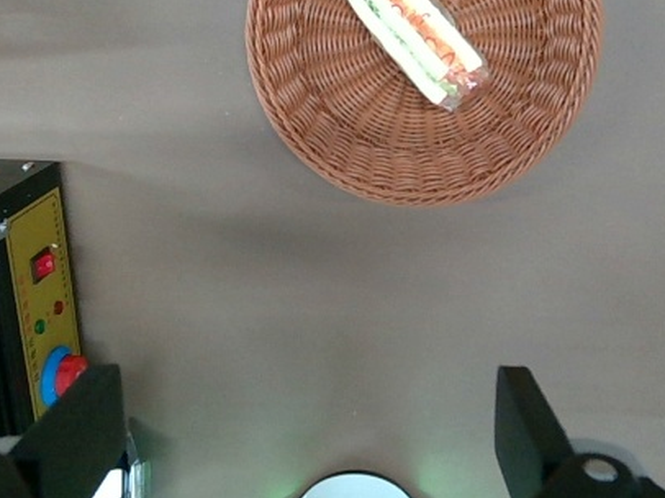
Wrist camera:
### Which way, left or right, would I slide the gripper in a photo edit to move it away from the sandwich?
left

### To open up the sideways distance to the sandwich, should the arm shift right or left as seen by the wrist camera?
left

